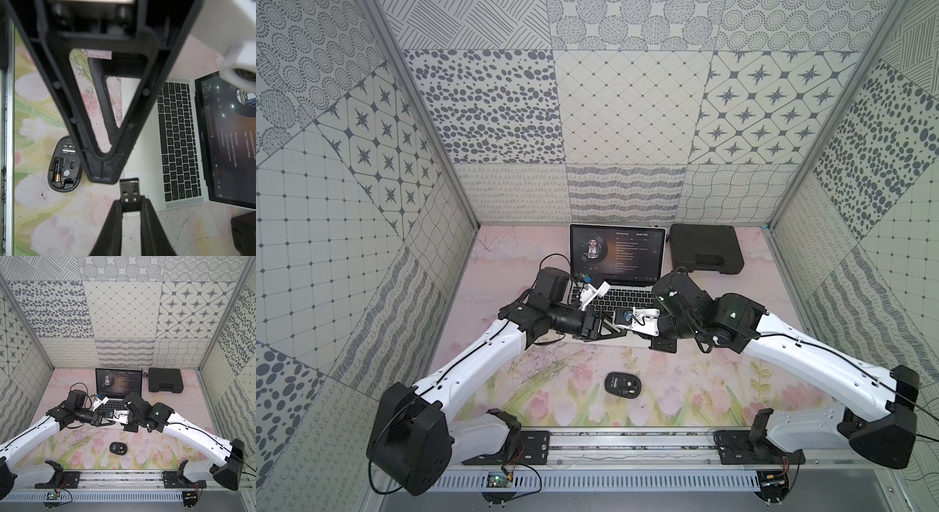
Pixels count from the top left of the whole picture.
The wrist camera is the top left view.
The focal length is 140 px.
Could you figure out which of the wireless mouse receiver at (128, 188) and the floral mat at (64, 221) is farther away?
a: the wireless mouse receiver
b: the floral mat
b: the floral mat
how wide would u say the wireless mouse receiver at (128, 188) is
1.2 centimeters
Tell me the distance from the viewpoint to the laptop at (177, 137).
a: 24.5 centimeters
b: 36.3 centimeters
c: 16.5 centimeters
b: 36.3 centimeters
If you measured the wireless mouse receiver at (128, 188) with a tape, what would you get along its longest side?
2.0 centimeters
